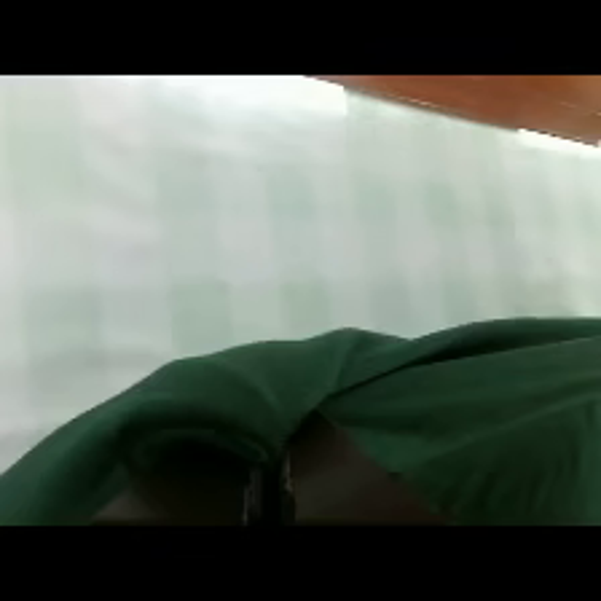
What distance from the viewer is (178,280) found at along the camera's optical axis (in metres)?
0.36

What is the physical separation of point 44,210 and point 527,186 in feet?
1.44

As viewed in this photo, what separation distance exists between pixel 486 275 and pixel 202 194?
263 millimetres

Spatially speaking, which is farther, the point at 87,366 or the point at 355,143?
the point at 355,143

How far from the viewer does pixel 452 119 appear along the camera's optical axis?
21.17 inches

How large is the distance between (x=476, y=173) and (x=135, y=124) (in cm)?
30.9

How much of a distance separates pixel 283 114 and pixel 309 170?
41 millimetres

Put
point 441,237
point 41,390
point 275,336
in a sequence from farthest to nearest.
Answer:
point 441,237
point 275,336
point 41,390

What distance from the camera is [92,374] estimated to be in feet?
1.04

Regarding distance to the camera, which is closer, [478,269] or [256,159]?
[256,159]

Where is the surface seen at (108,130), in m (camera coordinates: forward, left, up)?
(0.348, 0.093, 0.098)

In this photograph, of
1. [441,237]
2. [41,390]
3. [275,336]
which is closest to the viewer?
[41,390]

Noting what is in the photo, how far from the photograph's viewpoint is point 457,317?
1.615ft

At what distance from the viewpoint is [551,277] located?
0.58 metres

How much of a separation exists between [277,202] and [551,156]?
13.77 inches

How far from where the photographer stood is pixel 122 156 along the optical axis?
0.35 metres

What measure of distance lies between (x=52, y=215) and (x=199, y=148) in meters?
0.10

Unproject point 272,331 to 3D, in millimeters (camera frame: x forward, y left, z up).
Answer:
(388, 5, -12)

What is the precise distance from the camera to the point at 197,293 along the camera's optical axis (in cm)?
36.2

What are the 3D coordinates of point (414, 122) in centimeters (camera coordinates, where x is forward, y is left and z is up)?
(50.8, -10.6, 14.9)

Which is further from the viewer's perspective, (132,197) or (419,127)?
(419,127)

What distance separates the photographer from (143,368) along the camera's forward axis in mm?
335

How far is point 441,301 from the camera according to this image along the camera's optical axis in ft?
1.59
